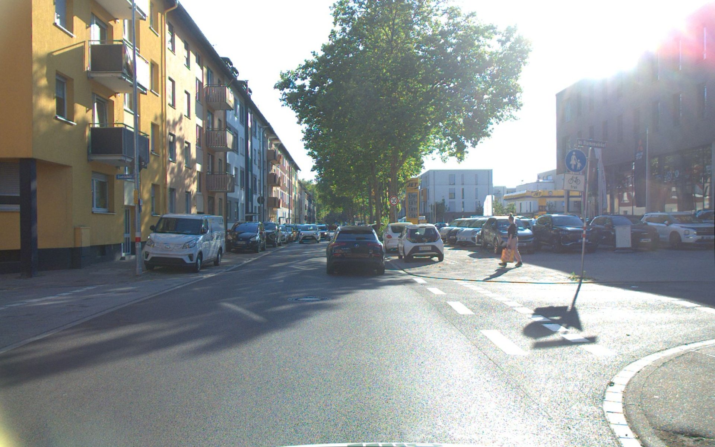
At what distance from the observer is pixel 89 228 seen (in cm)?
2076

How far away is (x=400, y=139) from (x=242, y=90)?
70.8ft

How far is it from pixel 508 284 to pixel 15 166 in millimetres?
15475

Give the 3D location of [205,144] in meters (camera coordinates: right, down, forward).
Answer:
(-10.47, -4.75, 39.72)

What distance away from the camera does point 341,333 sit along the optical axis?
323 inches

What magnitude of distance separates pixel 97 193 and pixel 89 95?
3.53 metres

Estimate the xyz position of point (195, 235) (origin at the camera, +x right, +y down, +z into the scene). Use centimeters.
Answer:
(-570, 52, 2041)

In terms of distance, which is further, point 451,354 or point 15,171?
point 15,171

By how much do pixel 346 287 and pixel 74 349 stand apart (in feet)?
24.0

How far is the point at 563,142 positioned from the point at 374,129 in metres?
31.2

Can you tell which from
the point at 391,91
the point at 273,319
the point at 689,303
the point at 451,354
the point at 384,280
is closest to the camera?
the point at 451,354

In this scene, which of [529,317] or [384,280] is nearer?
[529,317]

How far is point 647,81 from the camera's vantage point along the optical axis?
4051cm

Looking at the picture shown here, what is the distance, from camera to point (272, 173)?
238ft

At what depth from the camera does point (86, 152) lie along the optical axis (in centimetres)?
2113

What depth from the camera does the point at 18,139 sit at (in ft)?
57.5

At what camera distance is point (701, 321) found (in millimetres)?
9032

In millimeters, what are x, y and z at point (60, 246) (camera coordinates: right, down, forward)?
(-9943, 828, 19715)

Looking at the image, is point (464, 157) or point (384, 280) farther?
point (464, 157)

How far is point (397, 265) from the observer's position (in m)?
22.9

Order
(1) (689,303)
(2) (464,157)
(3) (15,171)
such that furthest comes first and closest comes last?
(2) (464,157)
(3) (15,171)
(1) (689,303)

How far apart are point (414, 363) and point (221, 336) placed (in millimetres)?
2859

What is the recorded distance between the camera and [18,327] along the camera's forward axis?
9.24m
